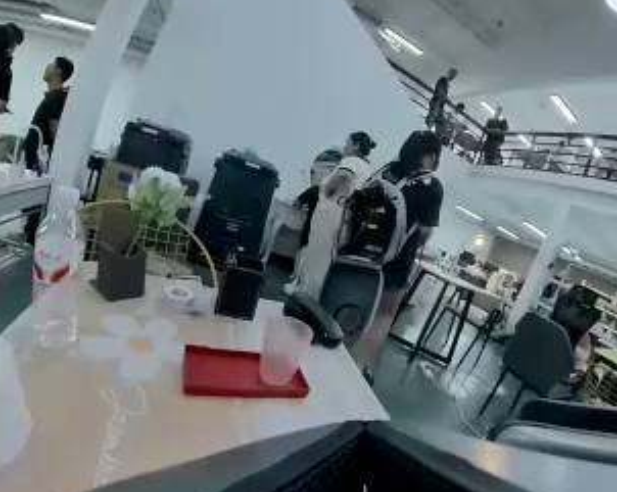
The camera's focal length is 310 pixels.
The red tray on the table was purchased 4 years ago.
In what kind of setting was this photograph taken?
It was taken in a large indoor space with white walls and a railed upper level.
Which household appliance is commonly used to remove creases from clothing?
An iron
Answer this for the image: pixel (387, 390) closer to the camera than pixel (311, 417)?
no
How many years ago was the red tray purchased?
The red tray was purchased 4 years ago.
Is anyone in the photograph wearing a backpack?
Yes, a person standing beyond the table is wearing a backpack.
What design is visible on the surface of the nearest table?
It has a large white flower with a yellowish centre, with script-style lettering nearby.
